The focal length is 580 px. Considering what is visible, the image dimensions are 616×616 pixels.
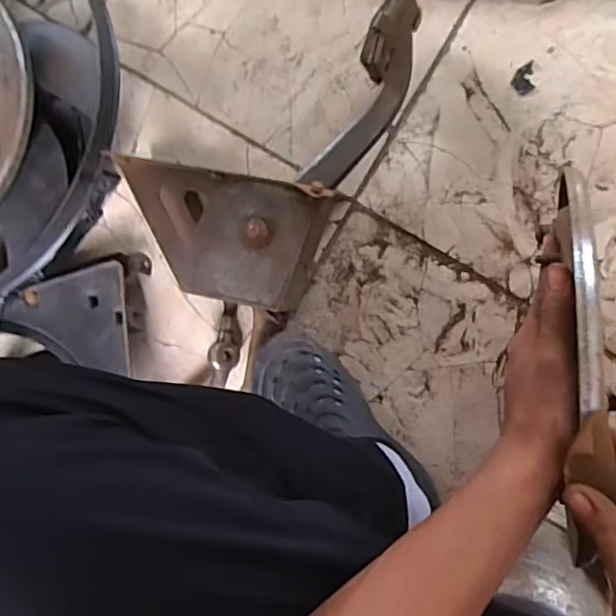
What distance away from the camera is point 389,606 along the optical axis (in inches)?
12.21

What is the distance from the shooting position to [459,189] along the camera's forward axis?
2.022 ft

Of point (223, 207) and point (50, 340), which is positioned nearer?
point (223, 207)

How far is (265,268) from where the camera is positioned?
610mm

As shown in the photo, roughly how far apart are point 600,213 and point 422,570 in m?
0.436

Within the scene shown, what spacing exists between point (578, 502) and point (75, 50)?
0.616 m

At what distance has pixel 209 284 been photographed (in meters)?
0.621

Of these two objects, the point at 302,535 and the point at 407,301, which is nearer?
the point at 302,535

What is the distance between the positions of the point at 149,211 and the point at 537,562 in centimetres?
51.5

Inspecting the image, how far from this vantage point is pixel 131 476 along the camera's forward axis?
0.331m

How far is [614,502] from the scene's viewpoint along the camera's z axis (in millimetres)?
308

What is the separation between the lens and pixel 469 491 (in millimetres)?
331

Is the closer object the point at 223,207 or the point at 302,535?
the point at 302,535

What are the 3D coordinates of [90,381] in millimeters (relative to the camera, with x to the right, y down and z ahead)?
(-136, 46, 387)

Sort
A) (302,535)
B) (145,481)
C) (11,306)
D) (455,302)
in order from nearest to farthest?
1. (145,481)
2. (302,535)
3. (455,302)
4. (11,306)

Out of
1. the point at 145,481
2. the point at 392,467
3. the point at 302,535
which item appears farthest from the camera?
the point at 392,467

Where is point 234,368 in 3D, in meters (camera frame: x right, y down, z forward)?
(-0.081, 0.069, 0.673)

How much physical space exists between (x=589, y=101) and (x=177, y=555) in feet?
1.859

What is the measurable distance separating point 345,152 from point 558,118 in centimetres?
23.2

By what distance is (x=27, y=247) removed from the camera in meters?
0.635

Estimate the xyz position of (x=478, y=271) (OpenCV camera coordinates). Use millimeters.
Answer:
(188, -40, 616)

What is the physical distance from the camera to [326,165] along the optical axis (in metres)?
0.592

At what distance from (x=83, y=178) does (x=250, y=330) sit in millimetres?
236
